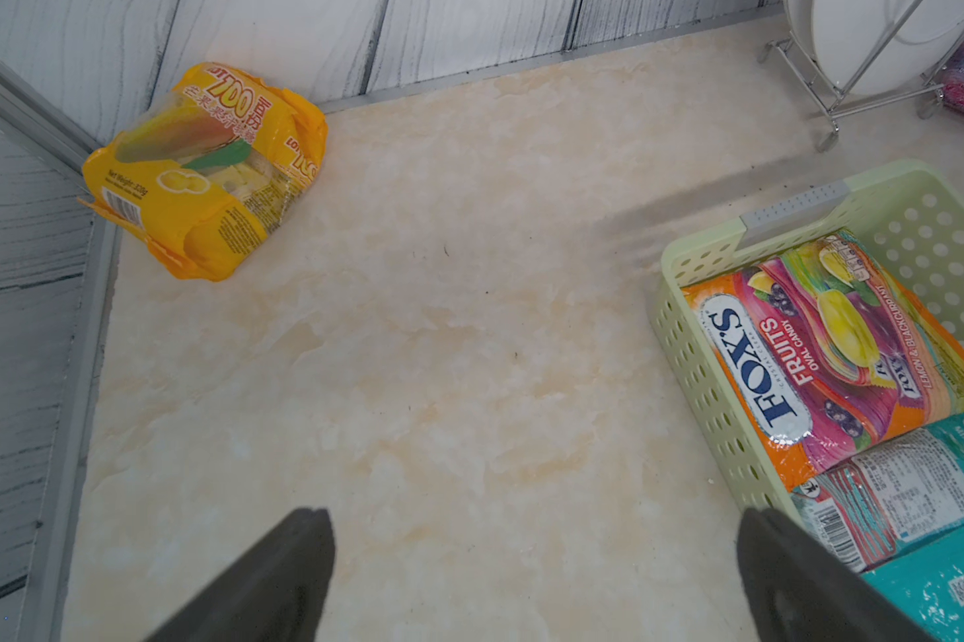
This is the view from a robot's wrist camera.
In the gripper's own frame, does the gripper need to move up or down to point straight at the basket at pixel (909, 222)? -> Down
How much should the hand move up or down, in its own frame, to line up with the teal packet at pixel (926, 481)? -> 14.0 cm down
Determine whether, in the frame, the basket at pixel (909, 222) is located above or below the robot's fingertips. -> Above
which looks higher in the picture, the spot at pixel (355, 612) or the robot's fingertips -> The robot's fingertips
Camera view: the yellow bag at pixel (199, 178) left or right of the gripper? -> Left
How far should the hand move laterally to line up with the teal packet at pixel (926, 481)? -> 24.6 cm right
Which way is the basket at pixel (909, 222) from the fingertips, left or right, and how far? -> 27.9 cm right
